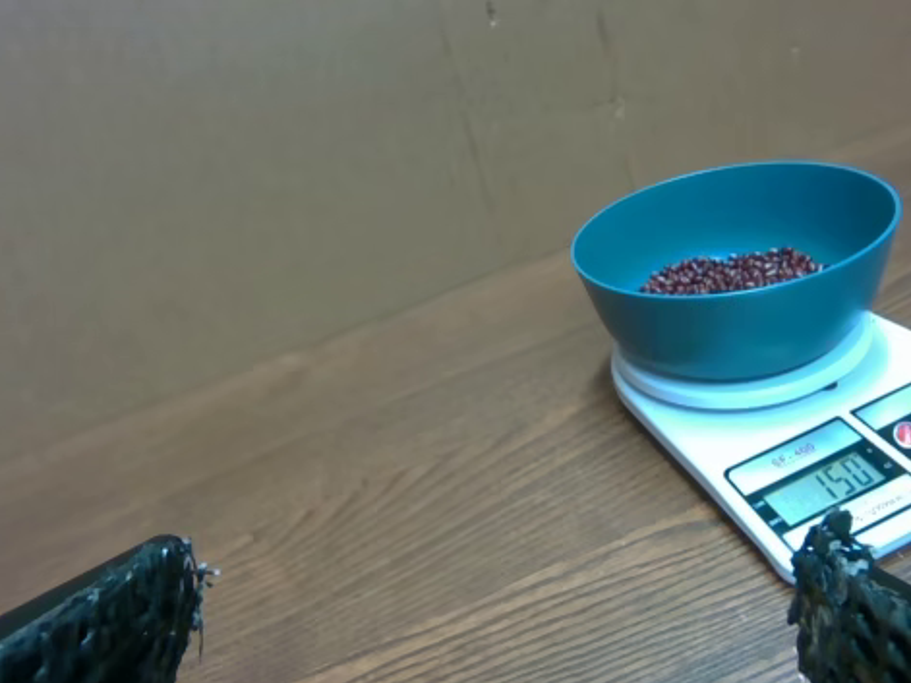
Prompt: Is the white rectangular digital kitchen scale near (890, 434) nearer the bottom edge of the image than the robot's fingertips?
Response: No.

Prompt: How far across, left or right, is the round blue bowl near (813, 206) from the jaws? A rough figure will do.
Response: Roughly 7 in right.

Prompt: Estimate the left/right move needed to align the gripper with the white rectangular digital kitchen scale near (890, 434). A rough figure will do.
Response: Maybe 7 in right.

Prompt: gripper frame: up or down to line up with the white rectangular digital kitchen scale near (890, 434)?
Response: Shift down.

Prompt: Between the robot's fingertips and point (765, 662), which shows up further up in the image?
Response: In the image, the robot's fingertips appear further up.

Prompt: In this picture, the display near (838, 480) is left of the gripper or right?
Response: Right.

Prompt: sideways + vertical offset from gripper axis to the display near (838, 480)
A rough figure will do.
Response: Move 6 in right and 4 in down.

